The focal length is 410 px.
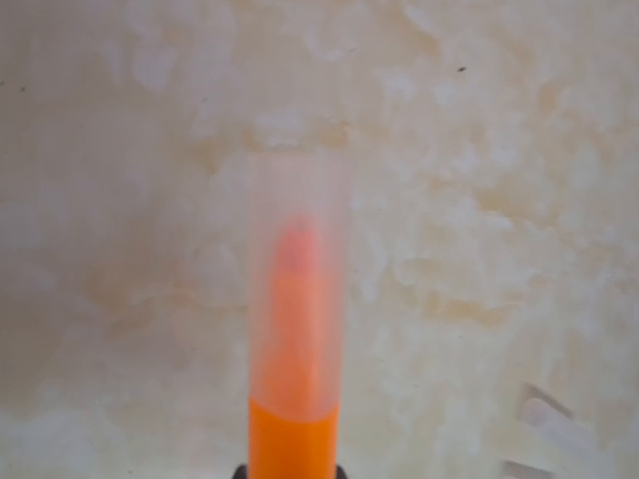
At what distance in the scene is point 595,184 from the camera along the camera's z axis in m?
0.237

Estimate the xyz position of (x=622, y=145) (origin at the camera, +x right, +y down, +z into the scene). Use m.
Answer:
(0.169, -0.049, 0.247)

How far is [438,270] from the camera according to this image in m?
0.191

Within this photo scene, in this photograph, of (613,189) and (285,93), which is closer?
(285,93)

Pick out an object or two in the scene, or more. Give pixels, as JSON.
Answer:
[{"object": "orange pen", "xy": [292, 440]}, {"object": "clear pen cap", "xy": [298, 269]}]

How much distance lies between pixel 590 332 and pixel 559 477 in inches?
2.85

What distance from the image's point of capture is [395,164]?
18.4 centimetres

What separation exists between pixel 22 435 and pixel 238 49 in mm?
145

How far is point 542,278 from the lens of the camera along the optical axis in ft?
0.715

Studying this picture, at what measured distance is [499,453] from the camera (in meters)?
0.202

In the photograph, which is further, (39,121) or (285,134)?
(285,134)

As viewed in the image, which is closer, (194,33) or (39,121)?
(39,121)

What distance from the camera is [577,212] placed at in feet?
0.754

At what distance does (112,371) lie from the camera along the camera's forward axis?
0.436 feet

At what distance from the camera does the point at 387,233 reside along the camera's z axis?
18.1 centimetres

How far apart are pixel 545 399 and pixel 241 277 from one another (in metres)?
0.169

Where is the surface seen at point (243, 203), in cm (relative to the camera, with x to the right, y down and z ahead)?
(-3.0, -1.3, 15.5)

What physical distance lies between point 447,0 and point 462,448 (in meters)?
0.194
